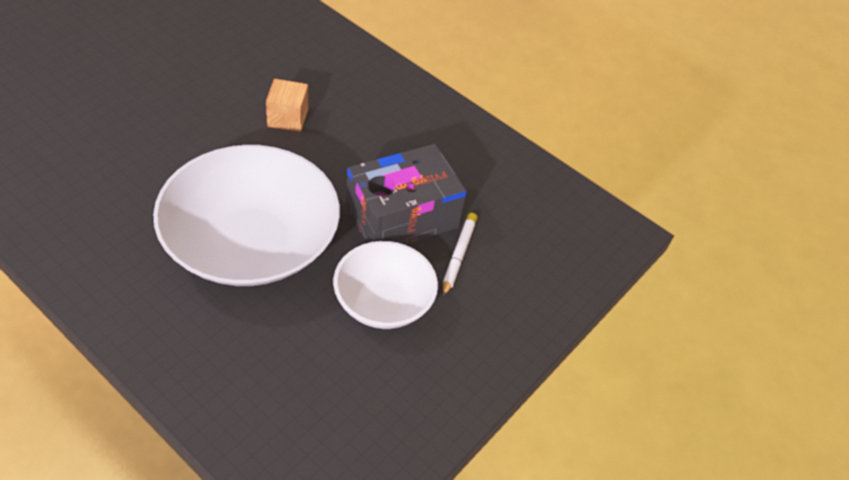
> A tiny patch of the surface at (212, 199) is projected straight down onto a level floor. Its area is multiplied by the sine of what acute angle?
53°
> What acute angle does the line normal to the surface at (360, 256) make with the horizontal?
25°
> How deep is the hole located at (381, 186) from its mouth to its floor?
25mm
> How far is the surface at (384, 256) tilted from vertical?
32°
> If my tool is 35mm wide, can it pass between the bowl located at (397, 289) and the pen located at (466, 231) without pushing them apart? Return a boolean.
False
